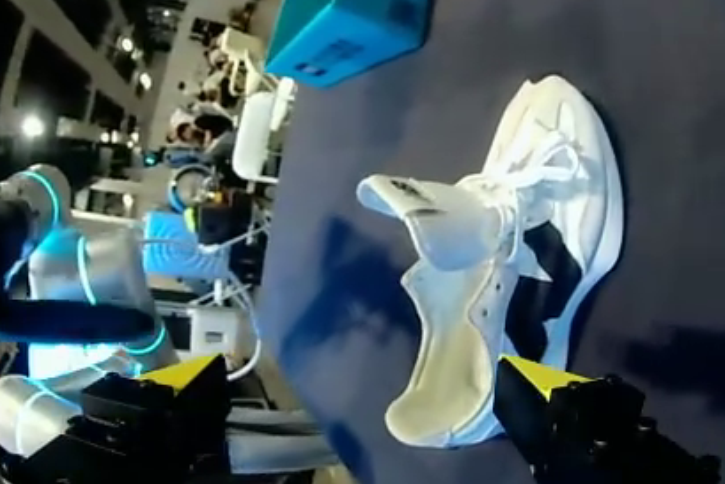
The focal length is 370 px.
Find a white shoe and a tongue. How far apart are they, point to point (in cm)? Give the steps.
White shoe: pixel (490, 233), depth ~ 19.7 cm
Tongue: pixel (454, 231), depth ~ 18.3 cm
Offset in the image plane ~ 2.4 cm
Depth offset = 19.7 - 18.3 = 1.4 cm
Total distance = sqrt(offset in the image plane**2 + depth offset**2) = sqrt(2.4**2 + 1.4**2) = 2.8 cm
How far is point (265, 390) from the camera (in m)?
3.326
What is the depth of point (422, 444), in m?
0.214
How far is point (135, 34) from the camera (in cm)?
571.4
